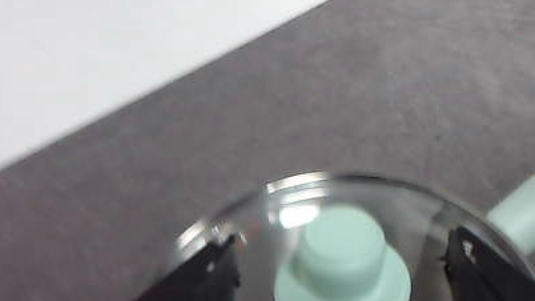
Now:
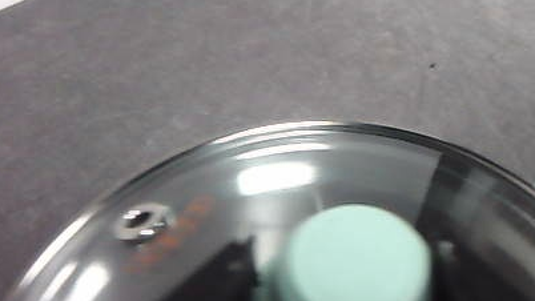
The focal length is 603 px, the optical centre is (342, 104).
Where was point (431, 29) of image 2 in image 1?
[436, 109]
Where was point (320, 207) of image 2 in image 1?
hidden
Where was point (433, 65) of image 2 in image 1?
[437, 138]
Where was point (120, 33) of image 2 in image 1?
[185, 132]
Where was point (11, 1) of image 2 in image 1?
[100, 113]
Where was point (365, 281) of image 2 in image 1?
[342, 239]
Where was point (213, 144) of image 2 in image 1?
[261, 192]
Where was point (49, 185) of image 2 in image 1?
[139, 250]
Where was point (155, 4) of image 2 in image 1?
[211, 106]
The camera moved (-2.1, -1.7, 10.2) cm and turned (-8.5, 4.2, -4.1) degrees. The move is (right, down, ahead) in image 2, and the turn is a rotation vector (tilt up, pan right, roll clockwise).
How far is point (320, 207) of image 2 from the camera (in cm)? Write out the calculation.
Same point in image 1: hidden, so can't triangulate
Depth by eye ≈ 19.1 cm
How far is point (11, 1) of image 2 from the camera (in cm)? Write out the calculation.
Same point in image 1: (100, 113)
Lens distortion: small
Corrected for the turn = (100, 113) rotated by (8.5, -4.2, 4.1) degrees = (47, 2)
Disparity in x = 47 - 11 = 36 px
Pixels from centre = 47 - 342 = -295 px
Depth = (focal length · move right - pixels from centre · move ahead) / disparity = (603 · (-2.1) - (-295) · 10.2) / 36 = (-1266.3 - (-3009)) / 36 = 1742.7 / 36 = 48.4 cm
